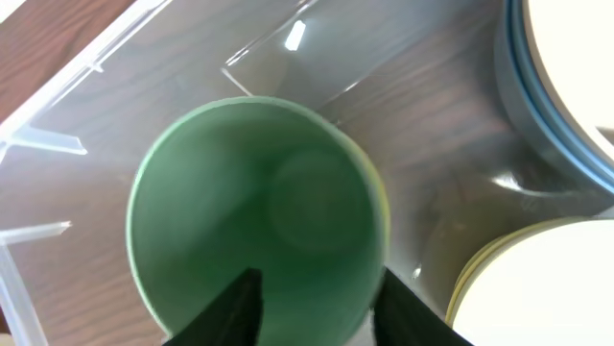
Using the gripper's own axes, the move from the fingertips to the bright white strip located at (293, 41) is 0.011m left, 0.059m up and 0.172m forward.
